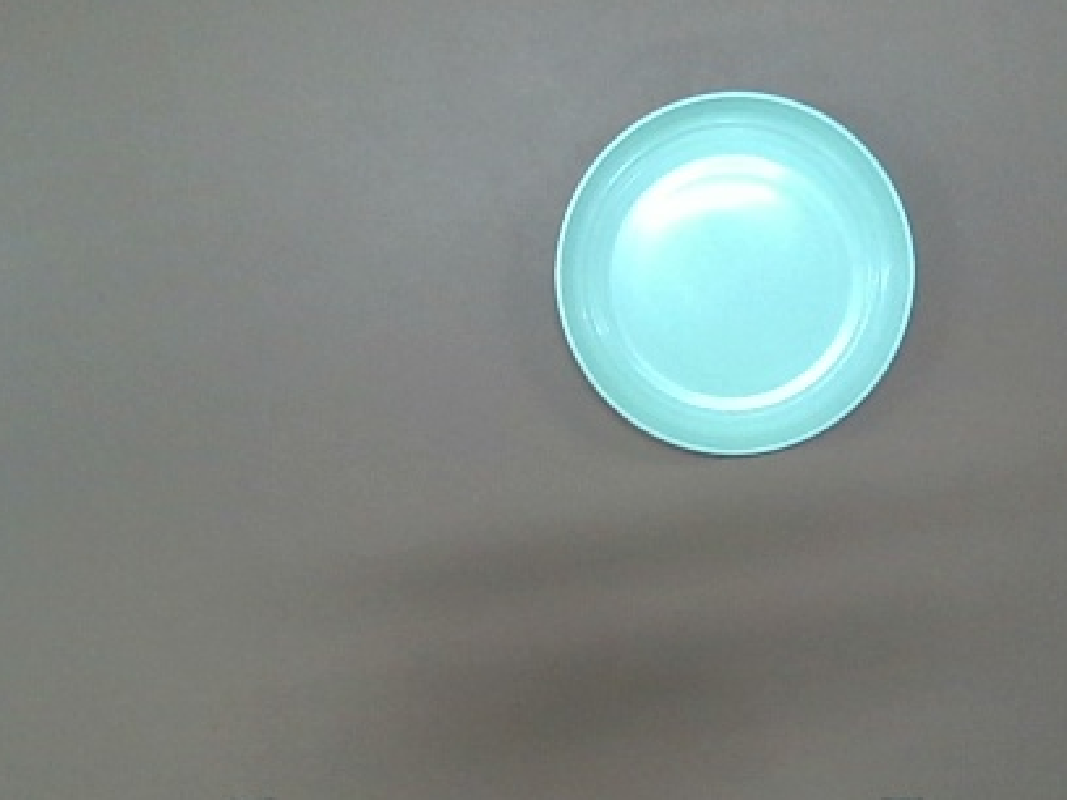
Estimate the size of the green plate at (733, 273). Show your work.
Real span ≈ 19.8 cm
Edges: (734, 92), (734, 456)
Apparent span = 456 - 92 = 364 px
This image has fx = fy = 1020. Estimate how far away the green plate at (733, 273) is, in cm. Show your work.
Distance = focal length * real span / apparent span = 1020 * 19.8 / 364 = 55.5 cm
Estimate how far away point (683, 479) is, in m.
0.60
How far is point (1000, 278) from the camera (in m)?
0.58
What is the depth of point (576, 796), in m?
0.63
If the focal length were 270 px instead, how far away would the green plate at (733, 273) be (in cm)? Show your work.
Distance = focal length * real span / apparent span = 270 * 19.8 / 364 = 14.7 cm
